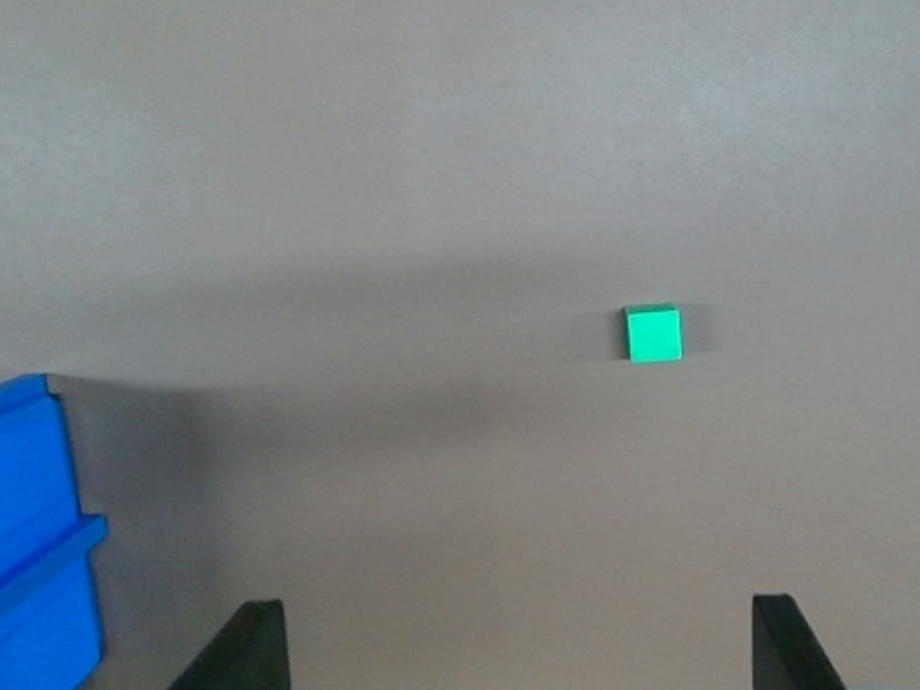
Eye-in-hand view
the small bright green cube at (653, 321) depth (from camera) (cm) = 54.9
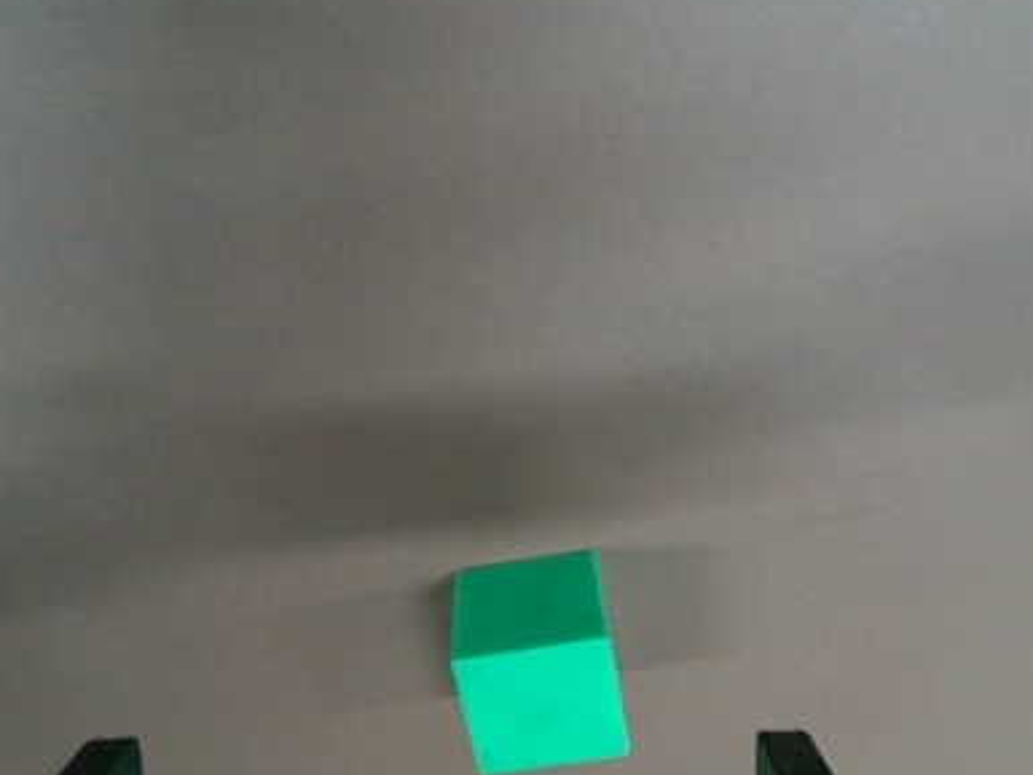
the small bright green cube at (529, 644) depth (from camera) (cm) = 23.0
